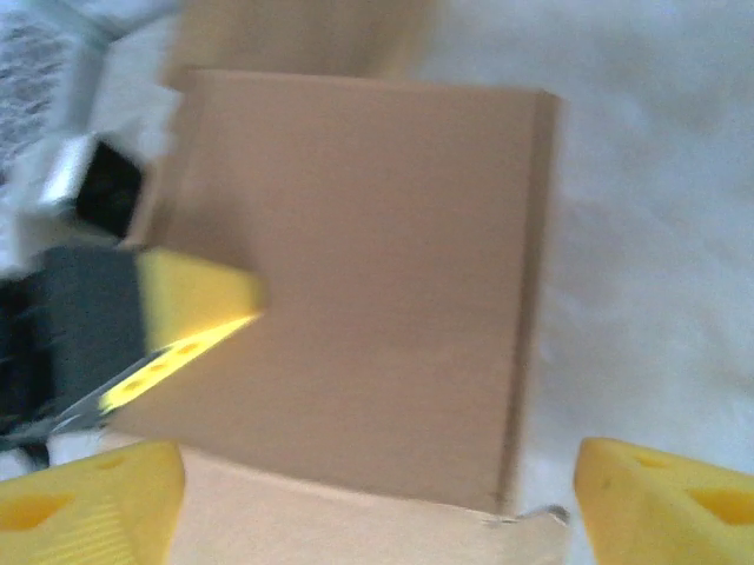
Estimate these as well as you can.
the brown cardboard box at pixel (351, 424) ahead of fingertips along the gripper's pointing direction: 6 centimetres
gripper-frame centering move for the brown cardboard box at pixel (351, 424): 1 centimetre to the left and 4 centimetres down
